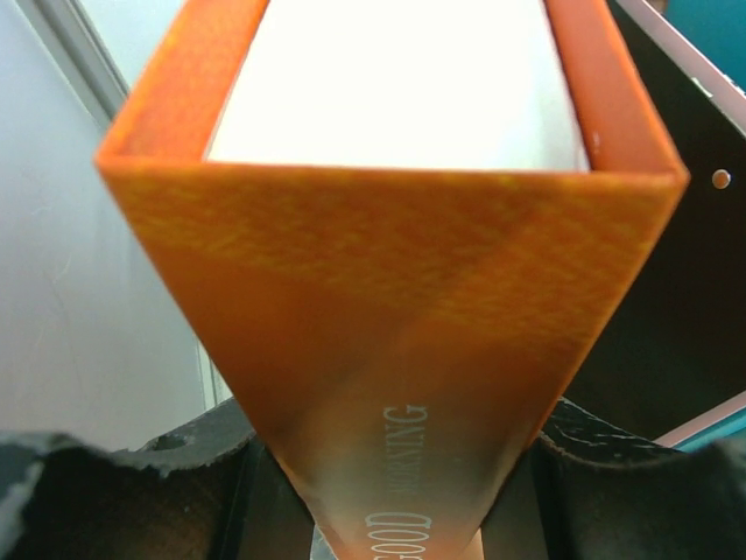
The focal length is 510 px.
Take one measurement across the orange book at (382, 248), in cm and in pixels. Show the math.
True size ≈ 5.8 cm
Endpoints: (210, 355), (643, 88)
Size in the image = sqrt((643 - 210)^2 + (355 - 88)^2) = 509 px
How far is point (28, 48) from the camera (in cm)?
33.8
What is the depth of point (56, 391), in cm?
26.5
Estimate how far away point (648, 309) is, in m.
0.257
